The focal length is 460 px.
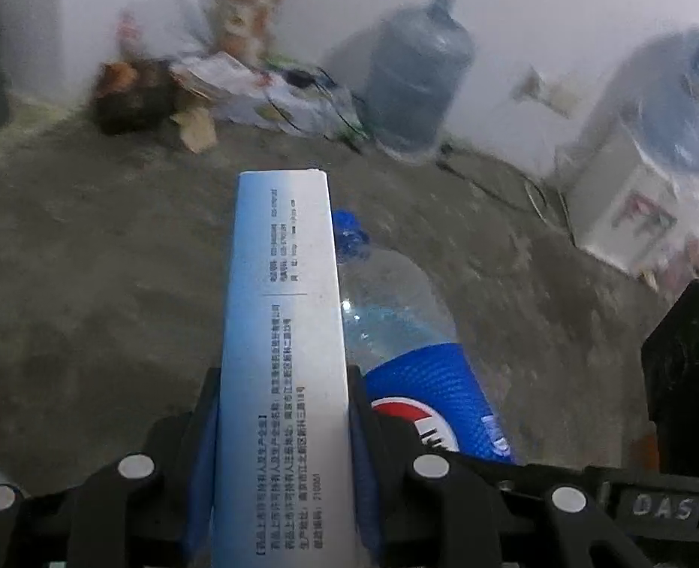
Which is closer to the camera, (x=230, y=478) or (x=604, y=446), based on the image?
(x=230, y=478)

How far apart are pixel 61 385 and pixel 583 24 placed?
151.7 cm

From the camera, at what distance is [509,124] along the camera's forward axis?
1.354m

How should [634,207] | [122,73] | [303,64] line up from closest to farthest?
[122,73] < [634,207] < [303,64]

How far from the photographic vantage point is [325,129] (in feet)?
3.990

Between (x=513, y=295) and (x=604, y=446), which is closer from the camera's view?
(x=604, y=446)

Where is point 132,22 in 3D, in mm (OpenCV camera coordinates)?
(-588, -738, 1044)

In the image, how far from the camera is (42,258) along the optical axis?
0.769 m

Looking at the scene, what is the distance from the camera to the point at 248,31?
3.820 feet

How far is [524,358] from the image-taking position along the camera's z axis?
96.7 cm

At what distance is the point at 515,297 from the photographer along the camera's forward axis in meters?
1.076

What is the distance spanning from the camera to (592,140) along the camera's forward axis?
1.299m

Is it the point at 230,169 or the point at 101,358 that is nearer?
the point at 101,358

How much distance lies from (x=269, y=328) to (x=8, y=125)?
1.306 m

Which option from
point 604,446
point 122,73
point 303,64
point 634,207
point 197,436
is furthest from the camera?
point 303,64

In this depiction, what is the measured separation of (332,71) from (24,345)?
118.8 cm

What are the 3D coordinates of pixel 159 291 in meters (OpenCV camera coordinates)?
(-0.352, 0.015, 0.811)

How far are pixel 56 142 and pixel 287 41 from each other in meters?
0.778

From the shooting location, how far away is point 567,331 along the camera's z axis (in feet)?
3.485

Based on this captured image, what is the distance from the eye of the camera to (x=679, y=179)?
3.357ft

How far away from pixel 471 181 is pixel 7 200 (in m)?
1.244

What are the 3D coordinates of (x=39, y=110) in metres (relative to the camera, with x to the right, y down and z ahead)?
(-0.860, -0.492, 1.022)

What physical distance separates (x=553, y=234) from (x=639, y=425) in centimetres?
61.3
